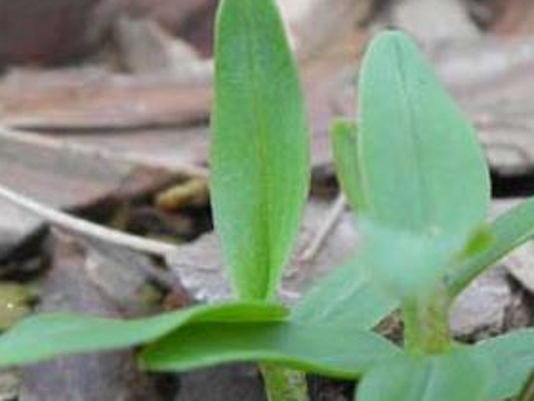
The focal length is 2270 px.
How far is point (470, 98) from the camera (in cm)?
37.5
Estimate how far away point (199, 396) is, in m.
0.298
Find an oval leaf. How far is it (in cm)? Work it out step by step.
Pixel: (271, 348)
Endpoints: (143, 350), (399, 350)
Size in the image = 399 - 143 = 256 px
Actual size ≈ 2.6 cm
Depth = focal length · actual size / size in the image = 2270 · 2.6 / 256 = 23.1 cm
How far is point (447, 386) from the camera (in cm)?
22.5
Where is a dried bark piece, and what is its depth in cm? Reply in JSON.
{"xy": [81, 390], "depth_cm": 29.5}
